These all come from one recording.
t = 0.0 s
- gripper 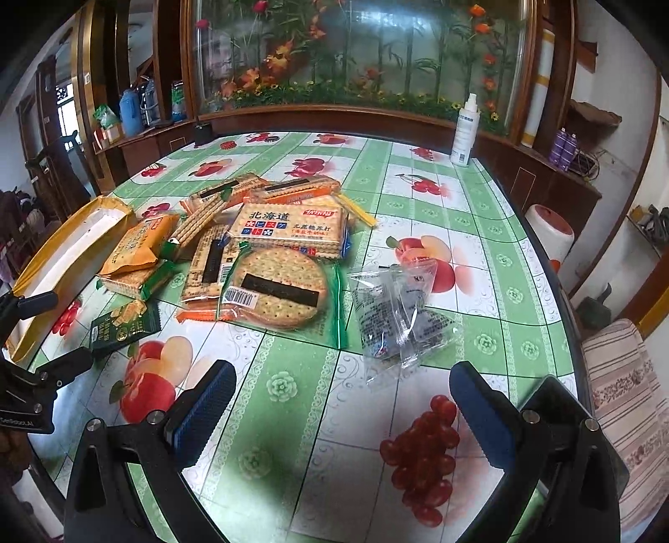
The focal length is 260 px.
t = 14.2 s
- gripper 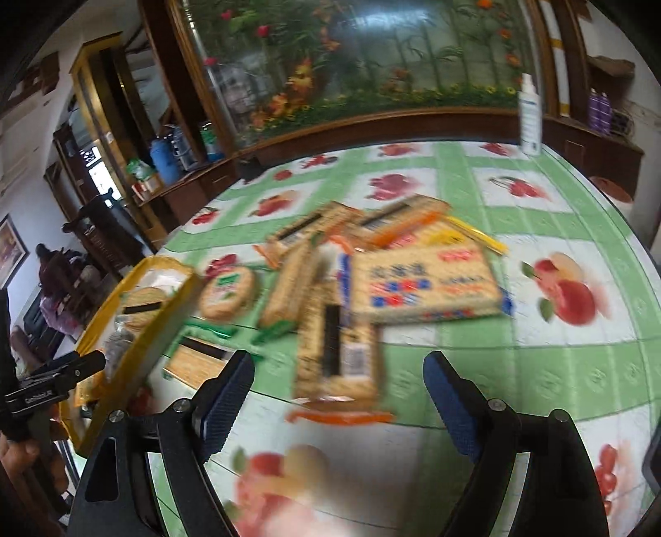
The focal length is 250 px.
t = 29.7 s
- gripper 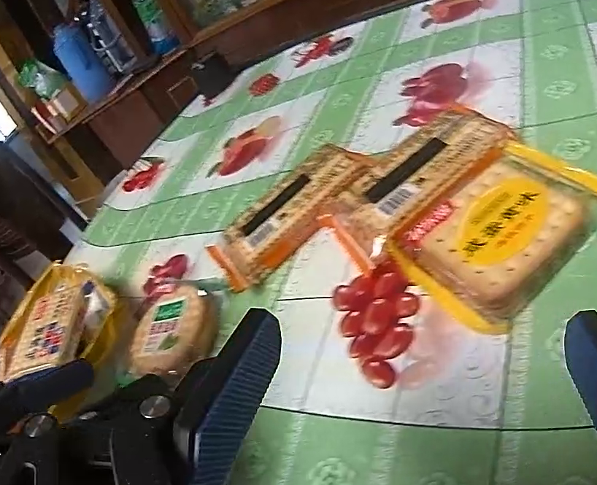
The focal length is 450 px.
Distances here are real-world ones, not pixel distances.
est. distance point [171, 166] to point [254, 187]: 21.0 cm
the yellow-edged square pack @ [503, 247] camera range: 18.3 cm
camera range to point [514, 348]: 17.0 cm
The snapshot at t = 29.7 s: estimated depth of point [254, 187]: 38.6 cm
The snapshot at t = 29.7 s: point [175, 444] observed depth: 7.9 cm
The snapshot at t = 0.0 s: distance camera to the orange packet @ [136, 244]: 19.9 cm
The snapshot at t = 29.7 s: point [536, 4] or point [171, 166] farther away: point [171, 166]
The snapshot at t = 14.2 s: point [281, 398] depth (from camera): 16.9 cm
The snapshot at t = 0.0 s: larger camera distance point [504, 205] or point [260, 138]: point [260, 138]
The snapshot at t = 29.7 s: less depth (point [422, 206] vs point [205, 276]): point [422, 206]
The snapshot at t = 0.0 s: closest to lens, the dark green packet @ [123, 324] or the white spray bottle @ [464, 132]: the dark green packet
